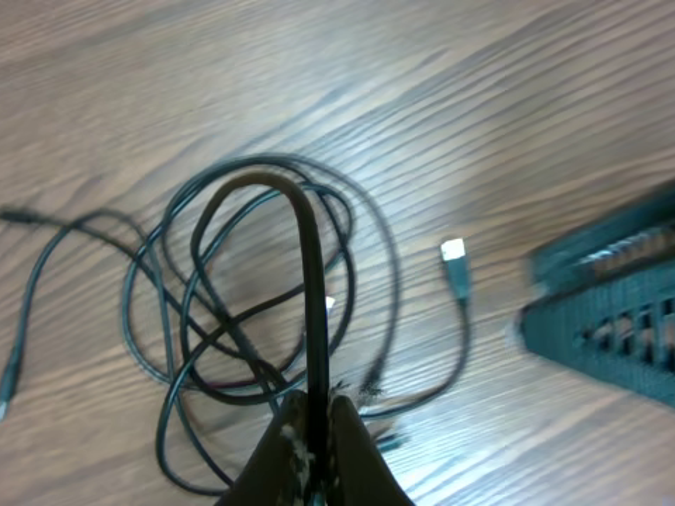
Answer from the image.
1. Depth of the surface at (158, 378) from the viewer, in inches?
Approximately 12.7 inches
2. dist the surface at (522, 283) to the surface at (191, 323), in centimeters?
Approximately 24.1 centimeters
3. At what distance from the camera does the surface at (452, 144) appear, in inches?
Approximately 13.0 inches
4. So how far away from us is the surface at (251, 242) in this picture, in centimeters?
Approximately 32.3 centimeters
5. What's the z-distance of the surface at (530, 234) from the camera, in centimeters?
Approximately 33.7 centimeters
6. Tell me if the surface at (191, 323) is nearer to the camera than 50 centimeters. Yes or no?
Yes
